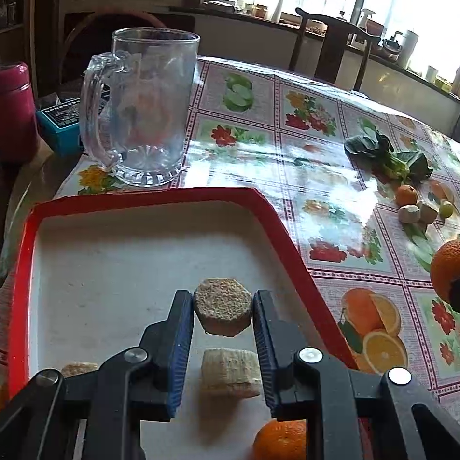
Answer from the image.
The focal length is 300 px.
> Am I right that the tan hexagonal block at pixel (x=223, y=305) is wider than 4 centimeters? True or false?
False
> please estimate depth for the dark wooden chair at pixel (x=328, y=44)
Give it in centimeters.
123.3
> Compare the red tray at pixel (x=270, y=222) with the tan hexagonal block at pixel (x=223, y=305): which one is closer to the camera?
tan hexagonal block
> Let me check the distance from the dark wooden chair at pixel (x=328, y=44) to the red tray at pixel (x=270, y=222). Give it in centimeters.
141.8
